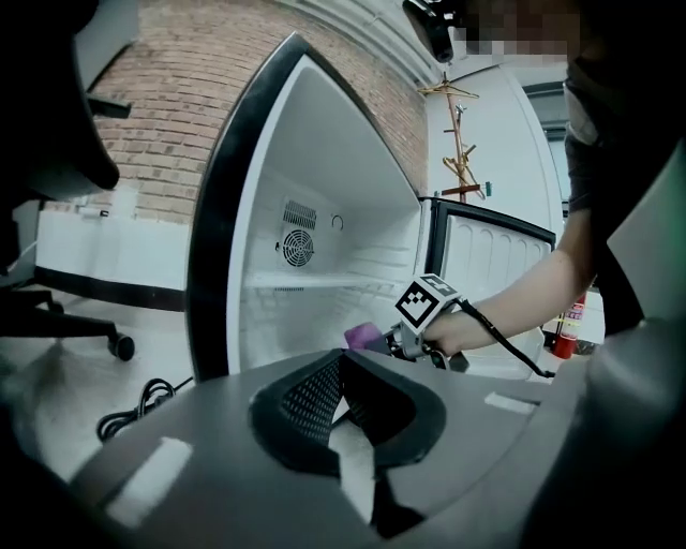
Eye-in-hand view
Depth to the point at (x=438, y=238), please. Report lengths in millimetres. 333 millimetres
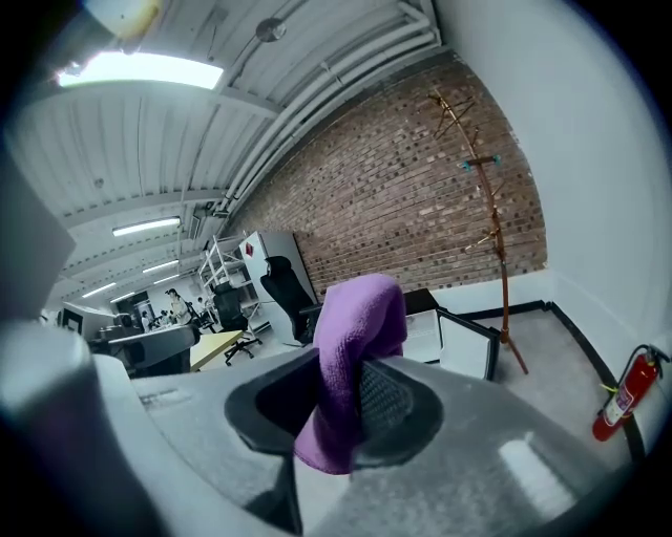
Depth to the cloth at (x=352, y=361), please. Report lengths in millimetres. 85 millimetres
